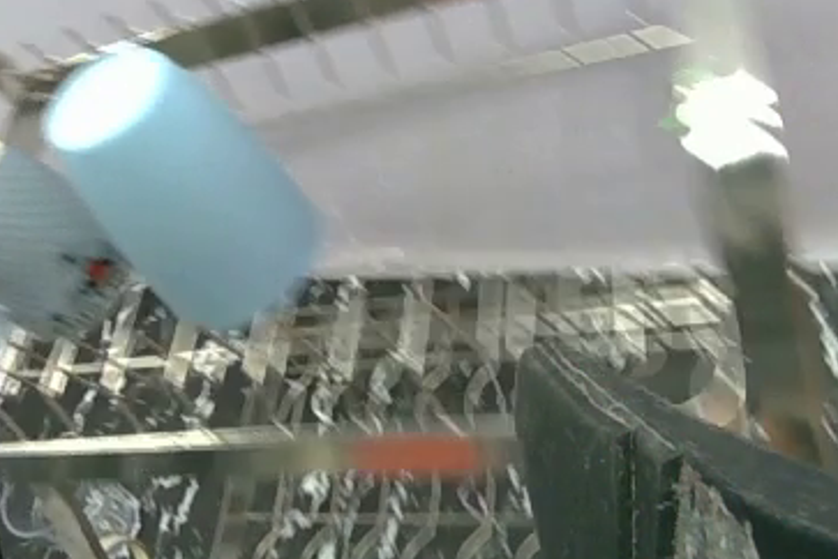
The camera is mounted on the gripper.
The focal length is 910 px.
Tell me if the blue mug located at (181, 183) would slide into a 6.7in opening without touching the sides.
yes

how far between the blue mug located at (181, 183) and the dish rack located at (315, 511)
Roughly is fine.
17in

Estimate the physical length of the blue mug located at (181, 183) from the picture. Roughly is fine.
5in

